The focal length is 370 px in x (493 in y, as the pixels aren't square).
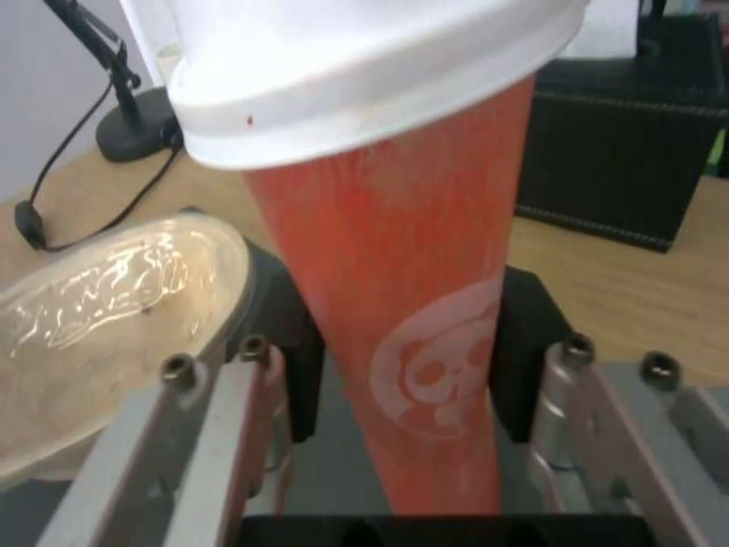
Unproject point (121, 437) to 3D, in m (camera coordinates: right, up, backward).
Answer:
(-0.043, -0.022, -0.065)

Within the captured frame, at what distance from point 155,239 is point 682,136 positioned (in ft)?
1.237

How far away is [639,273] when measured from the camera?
27.6 cm

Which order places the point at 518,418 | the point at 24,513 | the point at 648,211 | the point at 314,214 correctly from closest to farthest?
1. the point at 314,214
2. the point at 518,418
3. the point at 24,513
4. the point at 648,211

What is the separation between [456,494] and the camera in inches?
4.96

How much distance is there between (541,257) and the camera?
11.78 inches

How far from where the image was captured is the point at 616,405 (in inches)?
2.66

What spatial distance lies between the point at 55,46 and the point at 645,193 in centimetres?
104.5

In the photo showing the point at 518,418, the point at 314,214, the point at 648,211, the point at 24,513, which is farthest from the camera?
the point at 648,211

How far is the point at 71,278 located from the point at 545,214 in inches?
14.90

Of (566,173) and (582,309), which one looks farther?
(566,173)

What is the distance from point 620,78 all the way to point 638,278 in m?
0.108

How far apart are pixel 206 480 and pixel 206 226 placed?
0.242m

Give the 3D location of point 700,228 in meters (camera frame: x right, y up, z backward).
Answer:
(0.262, 0.028, -0.295)

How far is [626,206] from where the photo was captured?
287mm

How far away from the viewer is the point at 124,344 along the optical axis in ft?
0.888

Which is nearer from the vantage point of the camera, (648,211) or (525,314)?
(525,314)

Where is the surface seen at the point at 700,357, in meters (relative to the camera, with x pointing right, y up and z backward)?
(0.206, -0.038, -0.232)

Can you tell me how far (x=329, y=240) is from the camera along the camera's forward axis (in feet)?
0.230

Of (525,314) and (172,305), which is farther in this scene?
(172,305)

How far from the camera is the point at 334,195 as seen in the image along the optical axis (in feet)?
0.202

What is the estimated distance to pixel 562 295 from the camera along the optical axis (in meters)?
0.275
